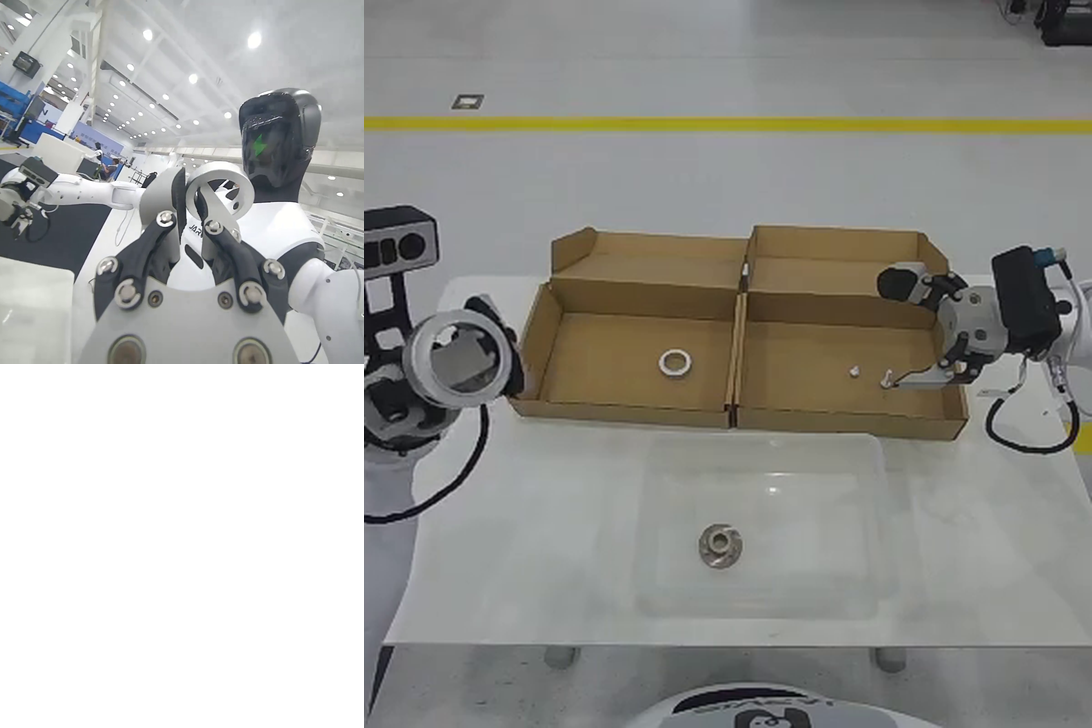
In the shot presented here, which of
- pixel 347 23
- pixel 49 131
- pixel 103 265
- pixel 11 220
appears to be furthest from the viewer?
pixel 49 131

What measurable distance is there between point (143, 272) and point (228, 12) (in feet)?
16.888

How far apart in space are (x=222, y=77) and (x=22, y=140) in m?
6.763

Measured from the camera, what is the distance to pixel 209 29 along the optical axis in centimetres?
387.7

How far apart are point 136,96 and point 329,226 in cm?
1009.7

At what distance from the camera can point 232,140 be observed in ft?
22.840

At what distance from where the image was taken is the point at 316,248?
0.271 m

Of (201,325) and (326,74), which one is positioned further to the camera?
(326,74)

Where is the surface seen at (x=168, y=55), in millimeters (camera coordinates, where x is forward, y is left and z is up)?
(5038, 439, 3932)

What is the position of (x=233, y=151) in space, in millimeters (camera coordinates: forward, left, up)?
(7151, -2268, 1356)

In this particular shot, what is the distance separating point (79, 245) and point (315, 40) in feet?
17.434

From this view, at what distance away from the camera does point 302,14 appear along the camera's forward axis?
9.288 ft

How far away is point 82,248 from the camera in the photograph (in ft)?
4.031

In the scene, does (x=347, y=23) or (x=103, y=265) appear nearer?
(x=103, y=265)

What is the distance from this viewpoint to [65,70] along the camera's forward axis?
6296mm

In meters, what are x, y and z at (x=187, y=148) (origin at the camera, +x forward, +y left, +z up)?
(8.289, -0.292, 1.665)

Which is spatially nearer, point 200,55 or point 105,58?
point 200,55

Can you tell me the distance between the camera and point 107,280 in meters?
0.066

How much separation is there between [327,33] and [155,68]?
16.066 feet

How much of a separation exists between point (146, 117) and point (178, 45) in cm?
399.3

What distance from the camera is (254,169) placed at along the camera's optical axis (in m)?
0.401

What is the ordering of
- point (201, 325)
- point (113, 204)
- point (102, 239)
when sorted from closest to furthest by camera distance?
point (201, 325) → point (113, 204) → point (102, 239)

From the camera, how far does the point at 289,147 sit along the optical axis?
1.110ft
